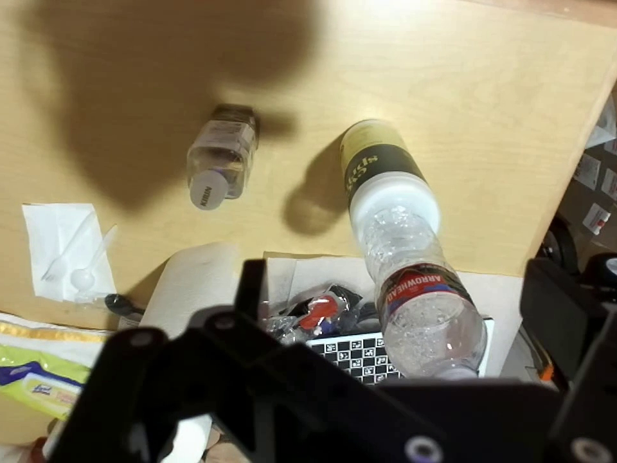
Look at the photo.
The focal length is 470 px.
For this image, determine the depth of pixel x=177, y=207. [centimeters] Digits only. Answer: 66.4
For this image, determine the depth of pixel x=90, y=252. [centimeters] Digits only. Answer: 69.1
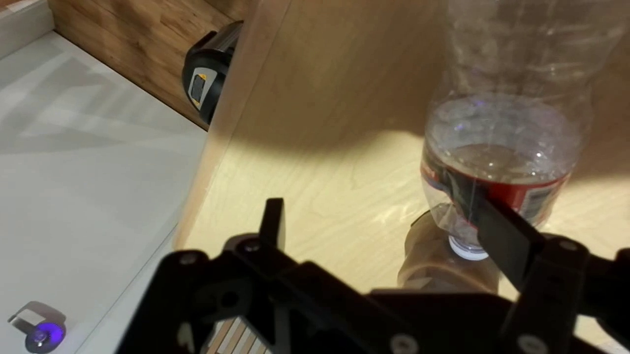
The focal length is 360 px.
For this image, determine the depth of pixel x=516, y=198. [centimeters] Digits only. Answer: 15.8
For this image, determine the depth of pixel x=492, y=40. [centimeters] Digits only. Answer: 15.7
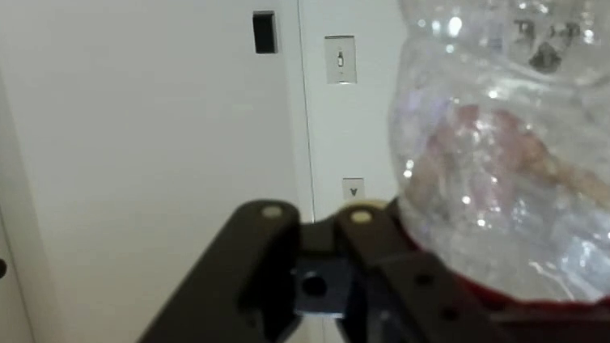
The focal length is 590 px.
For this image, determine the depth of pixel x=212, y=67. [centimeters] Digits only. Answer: 160.4
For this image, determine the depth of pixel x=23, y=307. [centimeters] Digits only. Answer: 199.1
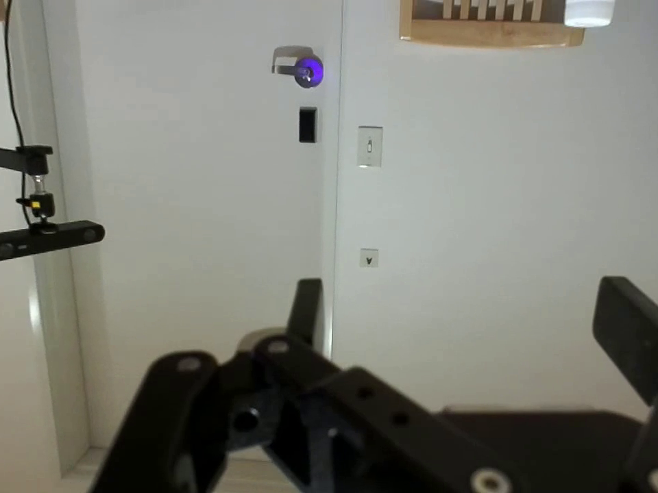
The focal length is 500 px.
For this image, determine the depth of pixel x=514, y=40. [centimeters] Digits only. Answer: 133.2
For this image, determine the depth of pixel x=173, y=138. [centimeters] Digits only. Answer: 168.6
